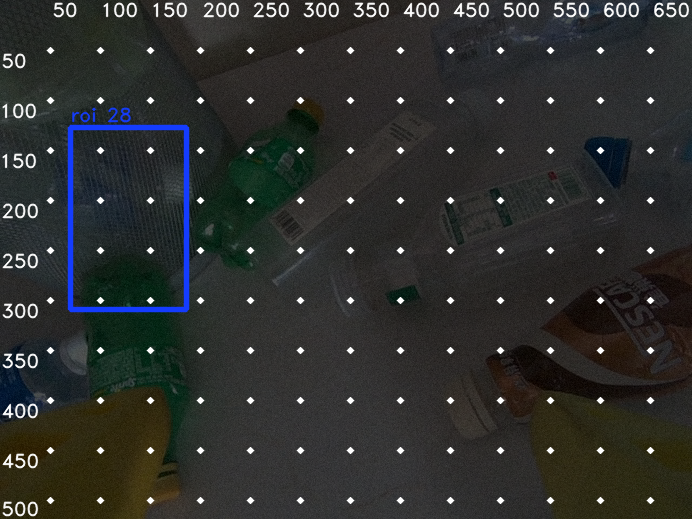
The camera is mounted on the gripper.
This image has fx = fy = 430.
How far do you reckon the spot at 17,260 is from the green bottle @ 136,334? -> 11.4 cm.
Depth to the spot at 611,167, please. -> 24.5 cm.
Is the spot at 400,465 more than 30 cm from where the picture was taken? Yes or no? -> No.
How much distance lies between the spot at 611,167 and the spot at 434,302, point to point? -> 13.1 cm.
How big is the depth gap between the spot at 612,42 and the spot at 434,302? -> 5.9 cm.
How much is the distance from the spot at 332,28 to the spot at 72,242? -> 39.9 cm.
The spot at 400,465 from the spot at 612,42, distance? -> 35.8 cm.
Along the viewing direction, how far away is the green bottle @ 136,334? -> 28.1 cm.
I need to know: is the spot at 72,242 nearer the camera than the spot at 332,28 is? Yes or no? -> Yes.
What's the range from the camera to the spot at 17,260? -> 30.7 cm.
